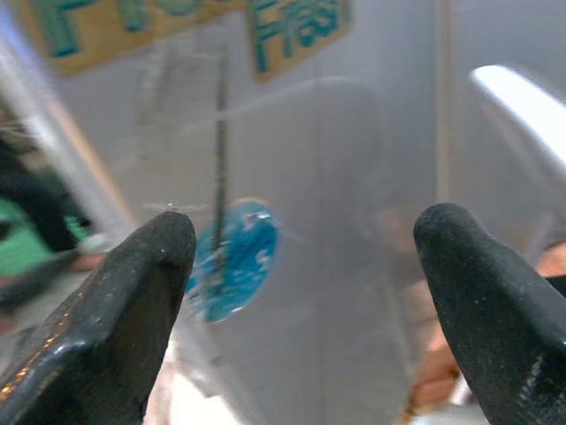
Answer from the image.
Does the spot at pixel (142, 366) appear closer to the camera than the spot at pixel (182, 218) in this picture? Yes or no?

Yes.

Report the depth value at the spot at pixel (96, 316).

Approx. 5.8 cm.

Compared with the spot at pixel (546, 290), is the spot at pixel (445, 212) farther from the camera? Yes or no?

Yes.

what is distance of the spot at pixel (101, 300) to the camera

Approx. 6.1 cm.

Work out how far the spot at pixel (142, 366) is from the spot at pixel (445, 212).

Approx. 7.7 cm.

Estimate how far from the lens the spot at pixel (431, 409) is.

Approx. 83.3 cm.

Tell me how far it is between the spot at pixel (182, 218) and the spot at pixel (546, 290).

Approx. 8.0 cm.

